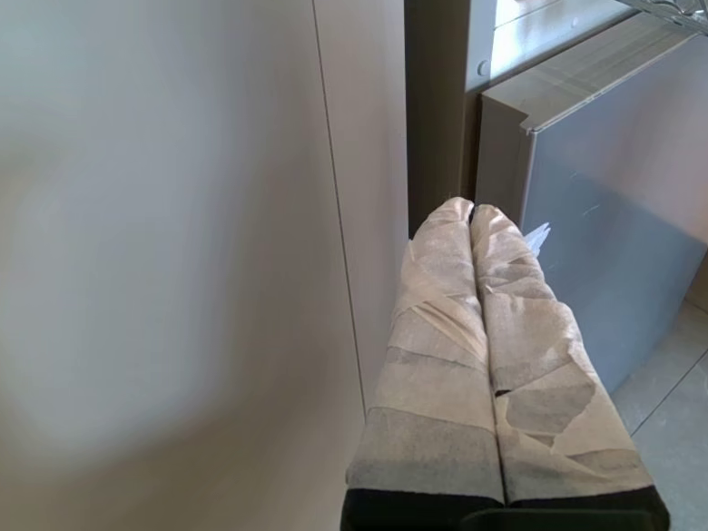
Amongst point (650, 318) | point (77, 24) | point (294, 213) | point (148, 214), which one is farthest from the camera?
point (650, 318)

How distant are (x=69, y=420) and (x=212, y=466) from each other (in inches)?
6.04

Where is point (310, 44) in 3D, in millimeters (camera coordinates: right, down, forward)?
(-24, -123, 333)

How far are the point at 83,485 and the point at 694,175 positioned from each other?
69.1cm

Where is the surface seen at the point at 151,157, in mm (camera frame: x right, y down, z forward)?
(-102, -55, 312)

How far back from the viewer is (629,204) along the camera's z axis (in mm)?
572

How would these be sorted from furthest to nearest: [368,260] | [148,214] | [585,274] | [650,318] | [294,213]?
1. [650,318]
2. [585,274]
3. [368,260]
4. [294,213]
5. [148,214]

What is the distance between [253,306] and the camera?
0.425 metres

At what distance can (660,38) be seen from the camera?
463mm

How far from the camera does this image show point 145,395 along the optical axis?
1.328ft

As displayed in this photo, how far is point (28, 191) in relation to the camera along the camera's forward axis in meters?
0.284

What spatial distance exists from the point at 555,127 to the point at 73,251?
0.976ft

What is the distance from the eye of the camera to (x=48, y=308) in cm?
32.4

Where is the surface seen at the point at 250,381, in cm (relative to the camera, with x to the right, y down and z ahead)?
(-7.8, 8.9, 47.1)

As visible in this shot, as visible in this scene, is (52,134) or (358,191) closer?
(52,134)

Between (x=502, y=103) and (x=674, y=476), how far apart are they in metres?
0.895

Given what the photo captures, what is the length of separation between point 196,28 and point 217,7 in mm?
14

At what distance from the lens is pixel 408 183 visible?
50.6 cm

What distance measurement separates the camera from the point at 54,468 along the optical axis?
38.9cm

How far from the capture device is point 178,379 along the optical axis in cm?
41.7

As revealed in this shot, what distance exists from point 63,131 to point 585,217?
403 mm

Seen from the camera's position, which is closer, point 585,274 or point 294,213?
point 294,213

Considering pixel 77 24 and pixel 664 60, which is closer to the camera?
pixel 77 24
